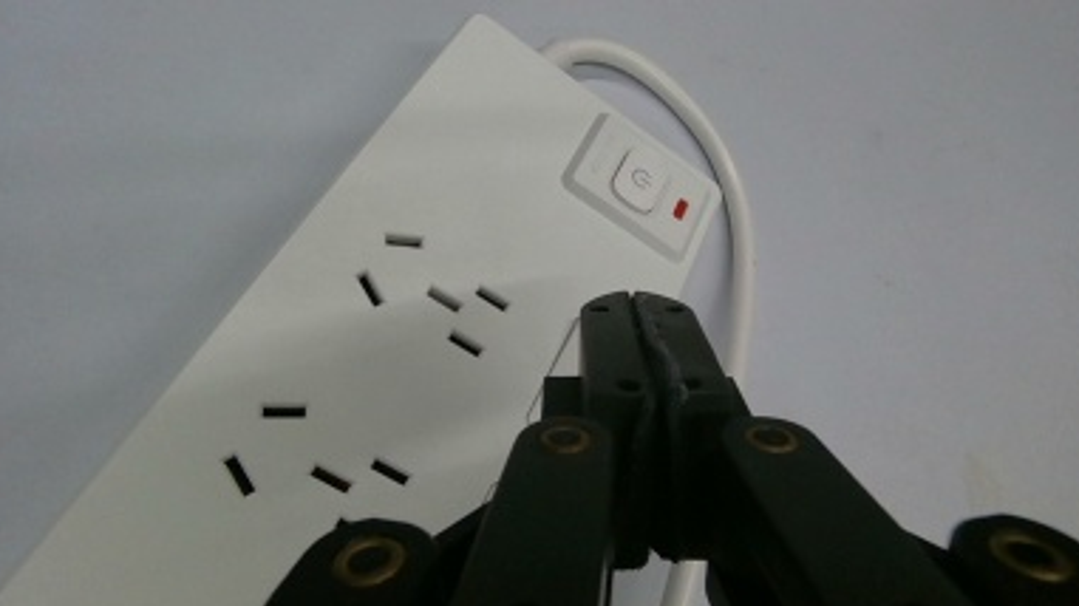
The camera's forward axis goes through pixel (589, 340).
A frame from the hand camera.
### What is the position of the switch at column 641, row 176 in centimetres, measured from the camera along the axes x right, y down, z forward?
(1.4, -4.4, 16.7)

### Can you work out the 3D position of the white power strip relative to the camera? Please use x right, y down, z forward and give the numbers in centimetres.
(-1.9, -3.3, 15.1)

